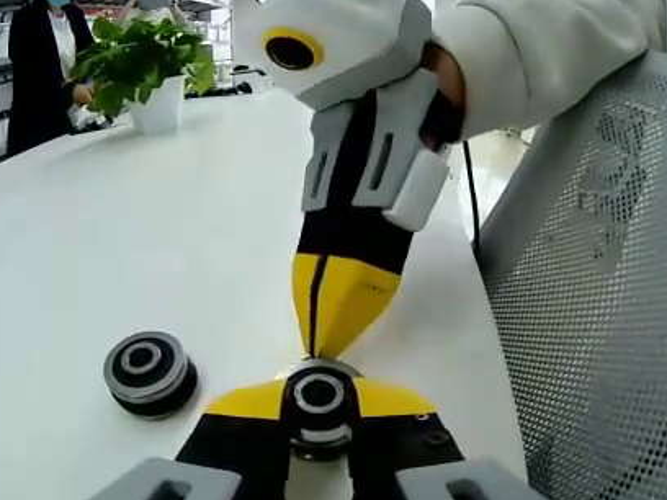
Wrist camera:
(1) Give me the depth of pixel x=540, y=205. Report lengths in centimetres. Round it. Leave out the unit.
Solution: 21
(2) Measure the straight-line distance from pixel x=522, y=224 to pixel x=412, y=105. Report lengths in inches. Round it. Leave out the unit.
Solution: 6
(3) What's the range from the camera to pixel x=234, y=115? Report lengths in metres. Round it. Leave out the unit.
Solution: 0.85
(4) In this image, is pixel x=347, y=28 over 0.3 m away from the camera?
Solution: no
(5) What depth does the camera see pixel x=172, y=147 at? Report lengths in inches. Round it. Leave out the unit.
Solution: 22
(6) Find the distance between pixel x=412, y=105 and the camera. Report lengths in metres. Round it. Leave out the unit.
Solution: 0.13
